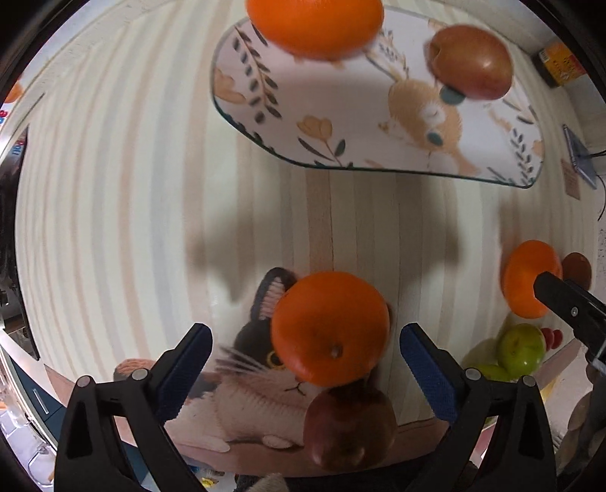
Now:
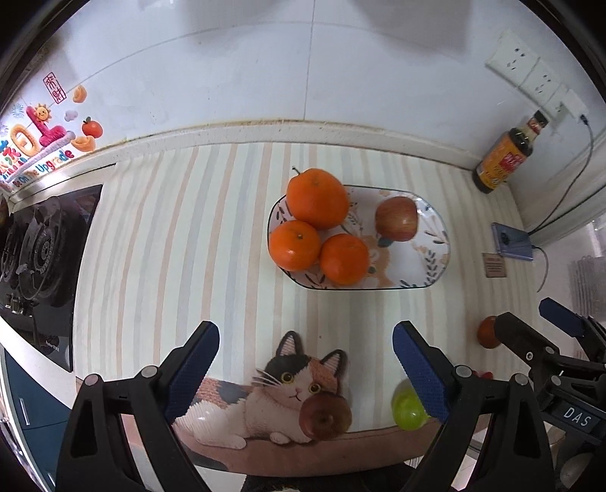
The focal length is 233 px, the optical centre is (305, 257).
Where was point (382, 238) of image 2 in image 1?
[445, 90]
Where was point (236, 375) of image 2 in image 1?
hidden
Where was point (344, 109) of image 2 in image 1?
out of view
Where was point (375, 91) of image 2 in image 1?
out of view
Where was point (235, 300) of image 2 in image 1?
[164, 216]
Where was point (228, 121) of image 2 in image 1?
out of view
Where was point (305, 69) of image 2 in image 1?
out of view
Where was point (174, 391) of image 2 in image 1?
on the gripper
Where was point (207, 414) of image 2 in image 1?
hidden
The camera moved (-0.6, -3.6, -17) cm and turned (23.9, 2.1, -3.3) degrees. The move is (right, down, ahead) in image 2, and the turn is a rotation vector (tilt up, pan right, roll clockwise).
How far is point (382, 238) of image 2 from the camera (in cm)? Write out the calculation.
Same point in image 1: (445, 90)
Lens distortion: too large to triangulate
Depth by eye ≈ 33.9 cm
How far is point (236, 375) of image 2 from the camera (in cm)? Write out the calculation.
Same point in image 1: hidden, so can't triangulate
Depth by eye ≈ 27.4 cm
